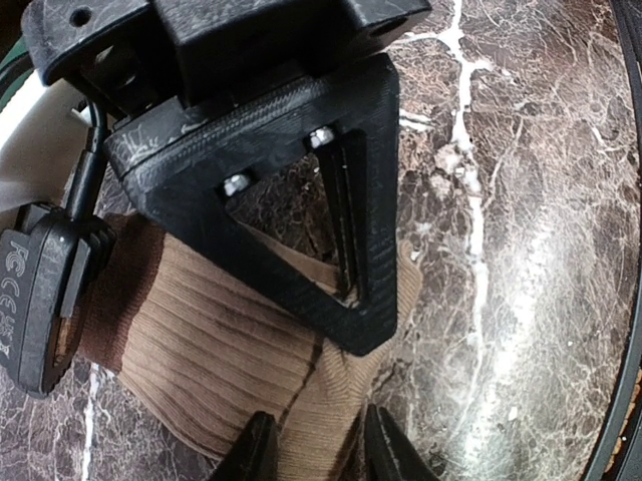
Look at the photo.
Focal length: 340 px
**Question:** If the gripper is at the image centre, which way, right or left, must it move in the image to reach the brown cuff at (114, 300)?
**Answer:** left

**Question:** Pulling the brown cuff at (114, 300) toward the side edge of the photo it's closest to: left or right?
**Answer:** left

**Question:** Suppose the right side of the image were blacked out. Would the tan sock at (211, 355) be hidden?
**Answer:** no

**Question:** Moving the tan sock at (211, 355) the greatest distance sideways to touch a side border, which border, right or left, would it touch?
**Answer:** right

